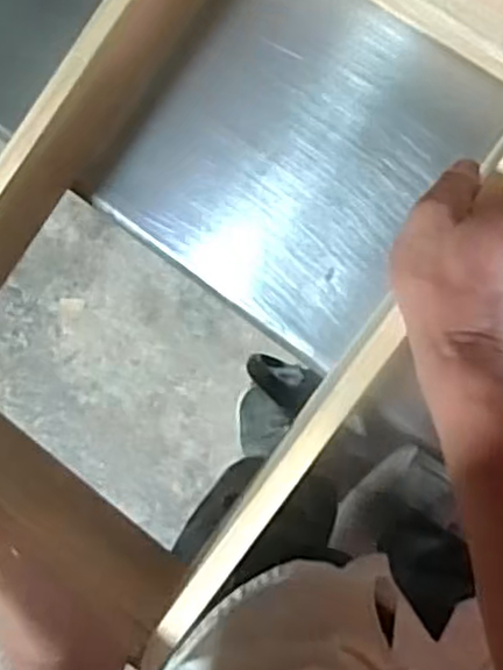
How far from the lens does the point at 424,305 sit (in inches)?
15.74

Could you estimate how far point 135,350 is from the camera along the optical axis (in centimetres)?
145.0

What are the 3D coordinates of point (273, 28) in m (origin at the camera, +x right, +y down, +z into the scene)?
(0.016, -0.235, 0.559)

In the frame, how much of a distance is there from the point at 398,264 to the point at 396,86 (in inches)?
7.84

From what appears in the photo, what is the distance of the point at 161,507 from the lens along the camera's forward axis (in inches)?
59.23

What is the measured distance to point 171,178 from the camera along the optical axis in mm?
584

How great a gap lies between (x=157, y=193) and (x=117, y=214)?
0.04 meters

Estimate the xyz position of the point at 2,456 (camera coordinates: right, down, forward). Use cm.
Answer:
(-18.4, 8.5, 57.8)

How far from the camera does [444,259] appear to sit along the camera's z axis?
1.294 feet

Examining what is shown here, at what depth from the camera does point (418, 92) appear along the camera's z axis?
546 millimetres

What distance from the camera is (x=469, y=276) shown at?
388 mm

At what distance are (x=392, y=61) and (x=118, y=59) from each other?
0.656 ft

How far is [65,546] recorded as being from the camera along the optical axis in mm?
531

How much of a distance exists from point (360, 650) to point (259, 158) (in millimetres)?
333

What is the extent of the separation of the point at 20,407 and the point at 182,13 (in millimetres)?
1121

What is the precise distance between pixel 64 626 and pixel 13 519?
82mm

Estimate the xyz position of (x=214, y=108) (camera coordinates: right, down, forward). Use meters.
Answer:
(-0.029, -0.177, 0.576)

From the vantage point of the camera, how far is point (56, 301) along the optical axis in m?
1.46
